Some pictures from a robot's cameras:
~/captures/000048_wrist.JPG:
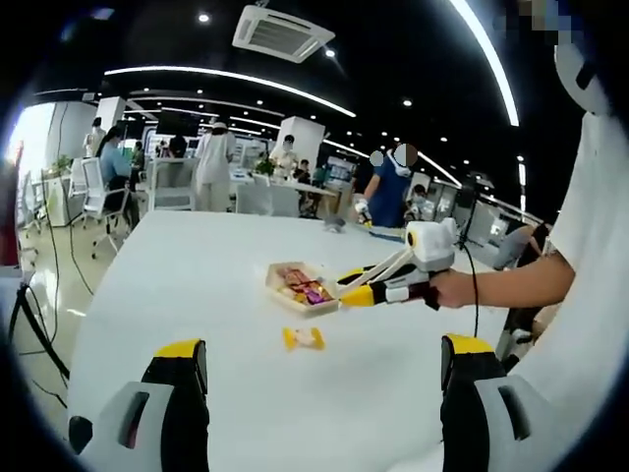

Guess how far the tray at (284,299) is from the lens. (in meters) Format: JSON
{"answer_m": 0.45}
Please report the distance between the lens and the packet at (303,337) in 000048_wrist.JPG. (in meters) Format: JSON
{"answer_m": 0.37}
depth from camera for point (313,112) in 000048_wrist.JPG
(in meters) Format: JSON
{"answer_m": 4.98}
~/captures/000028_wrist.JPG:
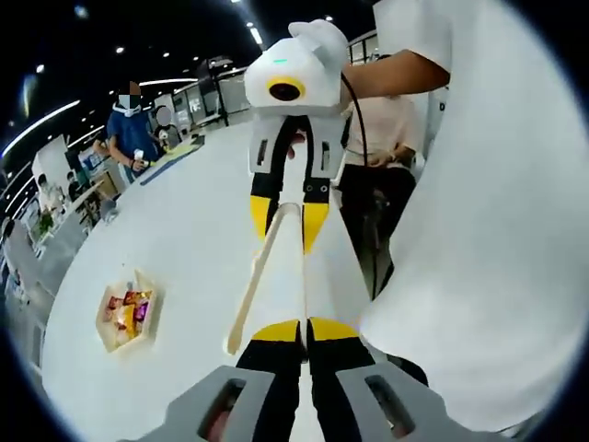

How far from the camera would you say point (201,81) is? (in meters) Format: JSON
{"answer_m": 1.54}
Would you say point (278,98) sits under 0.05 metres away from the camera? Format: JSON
{"answer": false}
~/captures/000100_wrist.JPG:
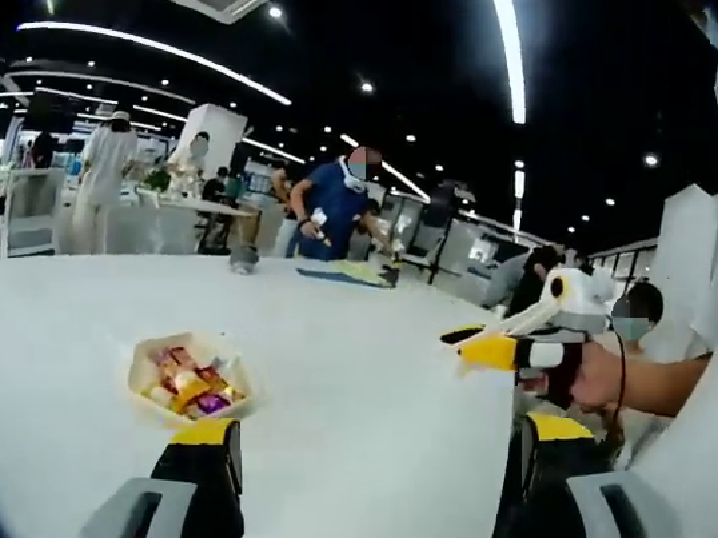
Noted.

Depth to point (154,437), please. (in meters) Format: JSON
{"answer_m": 0.23}
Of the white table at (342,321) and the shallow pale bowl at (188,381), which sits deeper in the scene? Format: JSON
{"answer": "white table"}
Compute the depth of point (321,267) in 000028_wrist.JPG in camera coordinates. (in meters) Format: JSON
{"answer_m": 0.33}
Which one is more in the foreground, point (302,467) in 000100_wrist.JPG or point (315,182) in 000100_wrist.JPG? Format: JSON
{"answer": "point (302,467) in 000100_wrist.JPG"}
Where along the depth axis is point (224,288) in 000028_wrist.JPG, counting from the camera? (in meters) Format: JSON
{"answer_m": 0.32}
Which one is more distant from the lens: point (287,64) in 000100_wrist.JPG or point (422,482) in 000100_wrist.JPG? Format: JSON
{"answer": "point (287,64) in 000100_wrist.JPG"}
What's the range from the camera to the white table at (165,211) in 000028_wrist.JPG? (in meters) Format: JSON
{"answer_m": 0.55}
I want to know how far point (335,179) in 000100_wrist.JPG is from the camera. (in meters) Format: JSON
{"answer_m": 1.68}
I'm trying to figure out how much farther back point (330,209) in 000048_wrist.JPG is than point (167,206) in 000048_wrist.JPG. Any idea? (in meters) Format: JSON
{"answer_m": 2.97}
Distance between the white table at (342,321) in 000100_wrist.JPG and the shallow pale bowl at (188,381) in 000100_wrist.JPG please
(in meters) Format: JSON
{"answer_m": 0.56}
